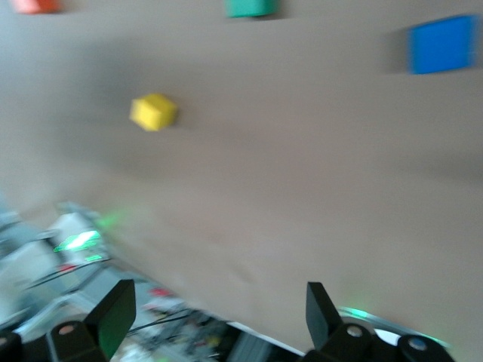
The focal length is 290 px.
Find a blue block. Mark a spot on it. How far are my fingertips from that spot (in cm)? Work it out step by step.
Where the fingertips would meet: pixel (224, 288), depth ≈ 16.4 cm
Blue block: pixel (443, 44), depth ≈ 30.4 cm
Ahead = object depth - fingertip depth = 30.4 - 16.4 = 14.0 cm
Right of the fingertips ≈ 22.1 cm
Down from the fingertips ≈ -20.4 cm
Total distance = sqrt(ahead^2 + right^2 + down^2) = sqrt(14.0^2 + 22.1^2 + (-20.4)^2) = 33.2 cm
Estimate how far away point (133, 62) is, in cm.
57.6
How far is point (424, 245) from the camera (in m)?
0.477
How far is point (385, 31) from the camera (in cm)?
36.0
